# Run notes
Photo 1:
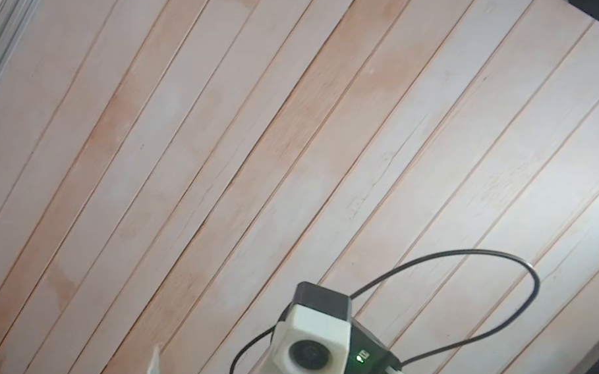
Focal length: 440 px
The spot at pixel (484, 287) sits 75.7cm from the camera.
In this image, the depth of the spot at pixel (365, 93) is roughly 74.7cm.
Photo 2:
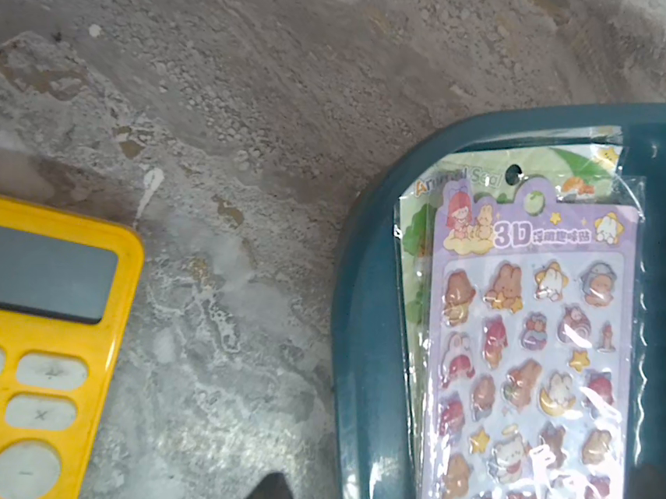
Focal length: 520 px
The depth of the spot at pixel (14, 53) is 16.9cm.
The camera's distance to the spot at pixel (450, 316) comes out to 19.0cm.
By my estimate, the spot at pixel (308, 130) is 18.4cm from the camera.
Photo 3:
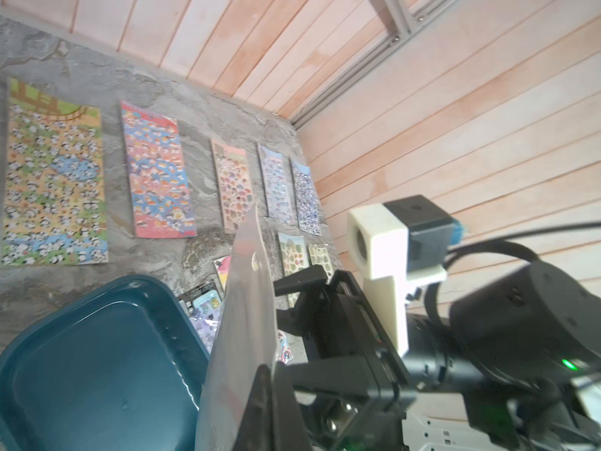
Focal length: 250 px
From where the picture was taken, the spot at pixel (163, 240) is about 36.6cm away.
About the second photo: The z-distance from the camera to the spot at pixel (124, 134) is 17.7cm.
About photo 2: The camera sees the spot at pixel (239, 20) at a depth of 17.5cm.
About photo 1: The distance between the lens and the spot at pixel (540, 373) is 76.0cm.
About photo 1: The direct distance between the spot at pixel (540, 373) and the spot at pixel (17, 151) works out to 88.1cm.
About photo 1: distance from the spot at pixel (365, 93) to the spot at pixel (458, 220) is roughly 22.3cm
